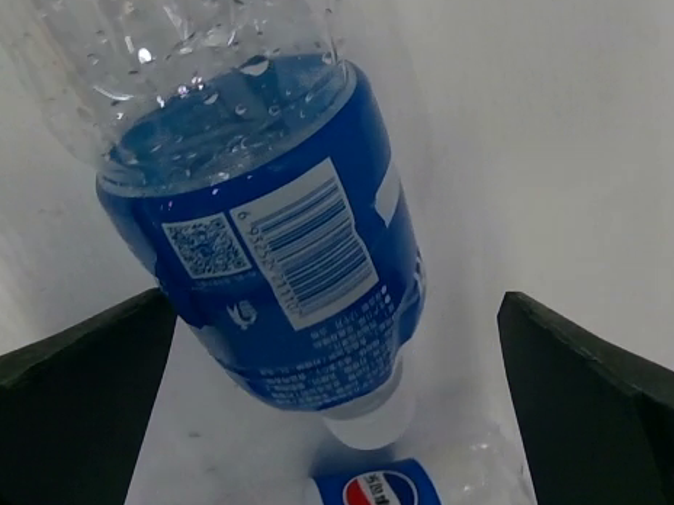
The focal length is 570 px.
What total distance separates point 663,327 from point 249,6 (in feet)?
0.73

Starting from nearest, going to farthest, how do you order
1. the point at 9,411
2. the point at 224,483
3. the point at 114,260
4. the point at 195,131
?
the point at 9,411, the point at 195,131, the point at 114,260, the point at 224,483

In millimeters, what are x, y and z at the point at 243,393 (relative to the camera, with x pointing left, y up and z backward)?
(33, -50, -207)

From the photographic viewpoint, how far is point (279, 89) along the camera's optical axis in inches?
4.42

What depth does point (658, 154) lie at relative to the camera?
204 mm

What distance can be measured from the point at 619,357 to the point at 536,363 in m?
0.02

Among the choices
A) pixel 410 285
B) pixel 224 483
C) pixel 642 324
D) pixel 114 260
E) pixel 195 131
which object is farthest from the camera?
pixel 642 324

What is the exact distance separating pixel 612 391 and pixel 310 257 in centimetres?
5.8

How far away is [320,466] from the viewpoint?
23.6 centimetres

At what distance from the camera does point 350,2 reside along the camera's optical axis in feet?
0.50

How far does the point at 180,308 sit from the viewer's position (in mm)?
124

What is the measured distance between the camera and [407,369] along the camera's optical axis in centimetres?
22.2

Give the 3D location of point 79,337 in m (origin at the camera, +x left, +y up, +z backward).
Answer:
(0.048, -0.016, -0.109)

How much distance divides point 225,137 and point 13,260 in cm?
9.1

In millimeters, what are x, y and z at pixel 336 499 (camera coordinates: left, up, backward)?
(0, -88, -205)

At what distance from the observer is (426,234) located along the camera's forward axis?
194 mm

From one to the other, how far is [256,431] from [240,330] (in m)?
0.11

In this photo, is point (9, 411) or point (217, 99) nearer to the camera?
point (9, 411)

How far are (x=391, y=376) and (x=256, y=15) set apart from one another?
99 mm

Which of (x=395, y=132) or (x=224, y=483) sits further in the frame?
(x=224, y=483)

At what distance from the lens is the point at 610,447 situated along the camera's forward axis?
0.08 metres

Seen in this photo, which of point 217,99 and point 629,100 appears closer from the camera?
point 217,99

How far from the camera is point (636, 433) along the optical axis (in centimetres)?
7.4
